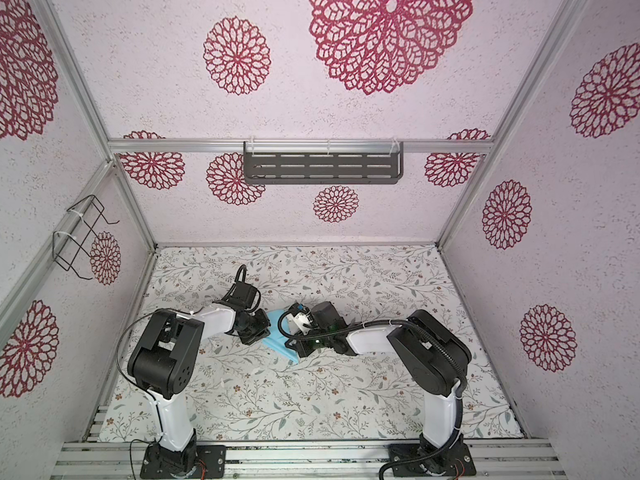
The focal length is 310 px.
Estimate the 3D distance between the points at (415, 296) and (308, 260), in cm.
40.7
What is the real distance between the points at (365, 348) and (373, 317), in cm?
35.8
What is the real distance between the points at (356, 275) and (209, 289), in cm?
54.2
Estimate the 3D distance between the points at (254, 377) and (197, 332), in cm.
42.7
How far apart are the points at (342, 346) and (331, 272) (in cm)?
45.0
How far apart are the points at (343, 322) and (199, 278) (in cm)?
58.0
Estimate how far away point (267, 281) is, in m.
1.125
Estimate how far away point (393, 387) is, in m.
0.878
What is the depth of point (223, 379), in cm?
89.5
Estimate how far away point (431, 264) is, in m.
1.179
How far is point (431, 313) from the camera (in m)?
1.035
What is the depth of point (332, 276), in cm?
114.2
